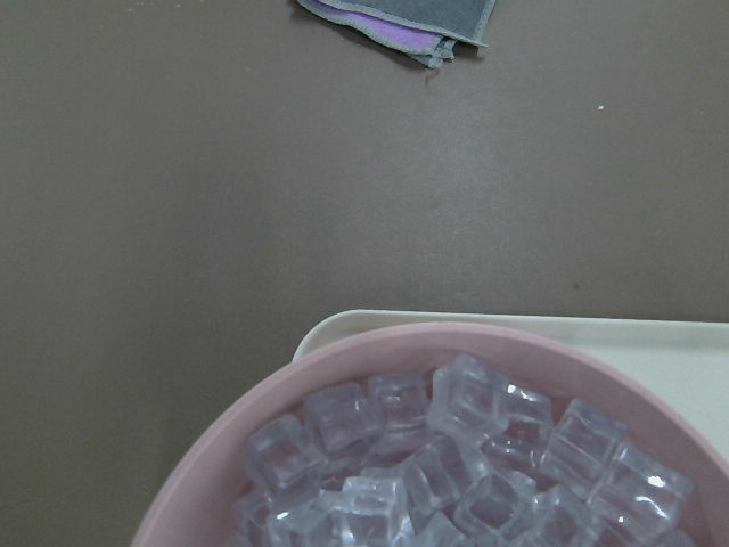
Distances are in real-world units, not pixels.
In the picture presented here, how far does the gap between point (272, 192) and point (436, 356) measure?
6.47 inches

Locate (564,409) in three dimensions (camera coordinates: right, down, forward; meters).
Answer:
(0.072, 0.050, 0.190)

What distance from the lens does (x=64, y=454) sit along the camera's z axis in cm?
26.0

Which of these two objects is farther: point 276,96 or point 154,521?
point 276,96

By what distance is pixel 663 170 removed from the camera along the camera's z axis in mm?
313

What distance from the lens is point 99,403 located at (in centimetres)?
26.8

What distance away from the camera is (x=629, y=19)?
35.7 centimetres

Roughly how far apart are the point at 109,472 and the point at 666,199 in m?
0.334

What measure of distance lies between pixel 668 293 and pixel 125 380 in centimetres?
29.1

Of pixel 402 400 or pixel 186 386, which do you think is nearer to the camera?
pixel 402 400

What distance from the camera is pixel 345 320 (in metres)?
0.271

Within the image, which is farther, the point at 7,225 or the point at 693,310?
the point at 7,225

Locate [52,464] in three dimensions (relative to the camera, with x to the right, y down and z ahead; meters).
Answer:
(-0.154, 0.095, 0.258)

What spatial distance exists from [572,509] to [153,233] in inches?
9.90

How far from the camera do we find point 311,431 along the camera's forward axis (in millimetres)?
189

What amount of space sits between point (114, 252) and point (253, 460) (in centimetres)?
17.2

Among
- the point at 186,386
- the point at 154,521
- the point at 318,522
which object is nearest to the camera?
the point at 154,521

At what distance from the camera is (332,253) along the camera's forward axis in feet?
0.973

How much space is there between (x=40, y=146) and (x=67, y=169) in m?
0.027

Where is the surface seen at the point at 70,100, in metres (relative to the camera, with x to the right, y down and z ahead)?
(-0.190, -0.110, 0.338)

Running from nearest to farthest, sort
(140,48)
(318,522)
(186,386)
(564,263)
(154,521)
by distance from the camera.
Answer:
(154,521) < (318,522) < (186,386) < (564,263) < (140,48)

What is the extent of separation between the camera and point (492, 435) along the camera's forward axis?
0.189 metres

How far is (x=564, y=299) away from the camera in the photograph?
0.934 ft
